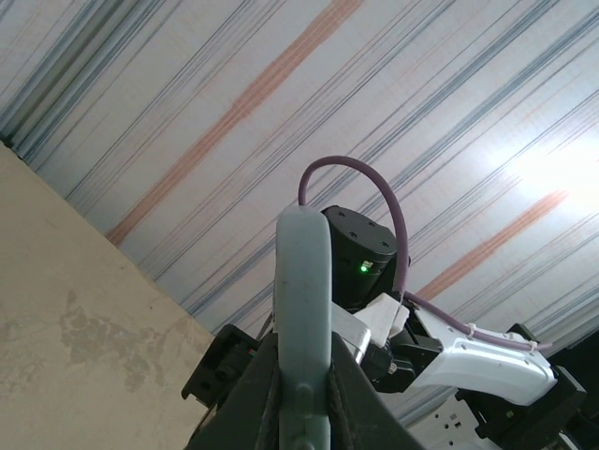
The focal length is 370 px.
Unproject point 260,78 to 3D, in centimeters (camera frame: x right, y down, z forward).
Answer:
(-6.3, -25.7, 64.9)

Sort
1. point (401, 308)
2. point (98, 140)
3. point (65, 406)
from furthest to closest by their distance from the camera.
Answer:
point (98, 140), point (65, 406), point (401, 308)

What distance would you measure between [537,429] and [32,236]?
70.7cm

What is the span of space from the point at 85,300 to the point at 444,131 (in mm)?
666

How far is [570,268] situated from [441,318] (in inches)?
22.64

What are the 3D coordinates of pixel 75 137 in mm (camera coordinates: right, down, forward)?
(-417, -161, 684)

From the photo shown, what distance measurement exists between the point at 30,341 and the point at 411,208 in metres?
0.637

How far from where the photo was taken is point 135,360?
54.2 cm

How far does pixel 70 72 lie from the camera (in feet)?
2.079

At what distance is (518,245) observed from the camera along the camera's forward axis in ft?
2.387

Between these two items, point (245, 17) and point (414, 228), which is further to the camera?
point (414, 228)

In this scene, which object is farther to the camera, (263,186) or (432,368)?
(263,186)

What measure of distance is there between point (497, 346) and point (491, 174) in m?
0.424

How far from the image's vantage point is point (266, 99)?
0.659m

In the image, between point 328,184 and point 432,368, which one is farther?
point 328,184

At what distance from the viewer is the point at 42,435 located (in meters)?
0.385

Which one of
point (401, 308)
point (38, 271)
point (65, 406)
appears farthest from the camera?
point (38, 271)

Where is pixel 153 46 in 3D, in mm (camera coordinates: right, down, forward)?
(-249, -309, 635)

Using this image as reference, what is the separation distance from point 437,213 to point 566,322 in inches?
15.26

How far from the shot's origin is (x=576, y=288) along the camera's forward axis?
2.464 feet

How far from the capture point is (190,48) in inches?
25.02

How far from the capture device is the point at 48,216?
59.8 cm

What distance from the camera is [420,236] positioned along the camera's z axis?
72.8cm
